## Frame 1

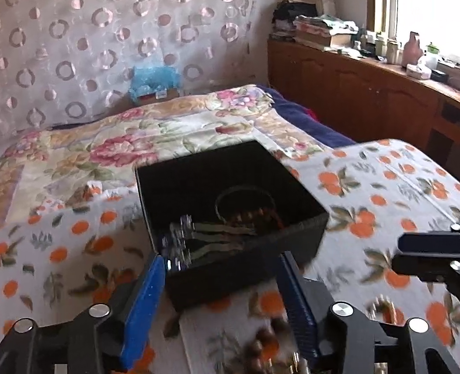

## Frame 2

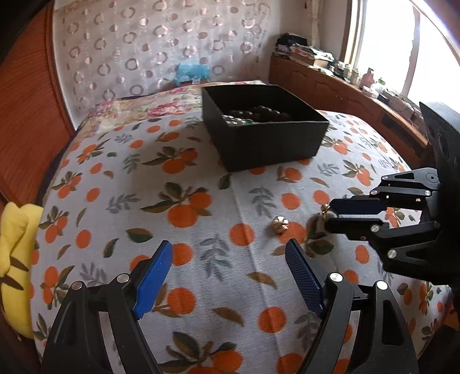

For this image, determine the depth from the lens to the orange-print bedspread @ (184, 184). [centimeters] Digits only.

17.5

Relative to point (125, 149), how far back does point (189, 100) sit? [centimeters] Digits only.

78.9

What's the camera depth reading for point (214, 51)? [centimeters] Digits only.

144.2

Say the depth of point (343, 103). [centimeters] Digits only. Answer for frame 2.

106.8

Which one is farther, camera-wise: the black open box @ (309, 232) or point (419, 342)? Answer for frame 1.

black open box @ (309, 232)

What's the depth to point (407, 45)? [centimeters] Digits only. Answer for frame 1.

113.3

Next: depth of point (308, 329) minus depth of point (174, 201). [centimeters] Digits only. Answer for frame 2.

-6.6

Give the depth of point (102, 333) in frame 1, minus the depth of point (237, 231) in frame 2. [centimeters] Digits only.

-8.5

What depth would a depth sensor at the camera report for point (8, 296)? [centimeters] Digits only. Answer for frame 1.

17.9

